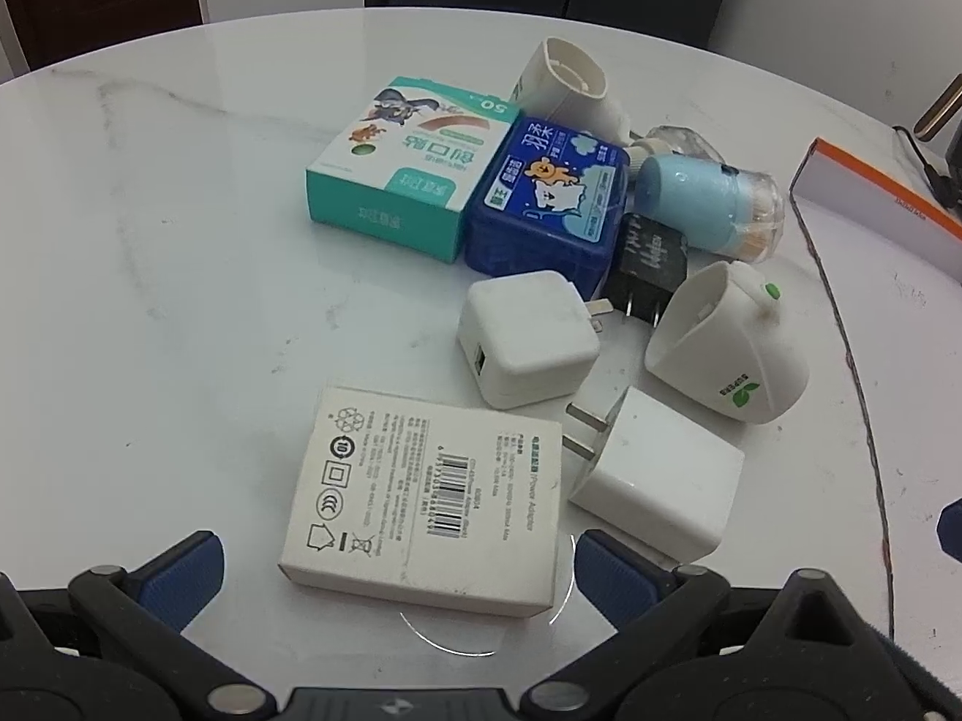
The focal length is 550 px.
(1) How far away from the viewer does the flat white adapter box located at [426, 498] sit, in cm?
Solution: 15.3 centimeters
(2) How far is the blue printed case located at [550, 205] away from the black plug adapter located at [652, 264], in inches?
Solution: 2.0 inches
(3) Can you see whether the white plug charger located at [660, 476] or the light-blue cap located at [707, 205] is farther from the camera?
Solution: the light-blue cap
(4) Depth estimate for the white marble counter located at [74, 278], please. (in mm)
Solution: 219 millimeters
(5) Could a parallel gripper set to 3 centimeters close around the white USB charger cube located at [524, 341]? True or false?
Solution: false
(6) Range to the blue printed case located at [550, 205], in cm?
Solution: 20.2 centimeters
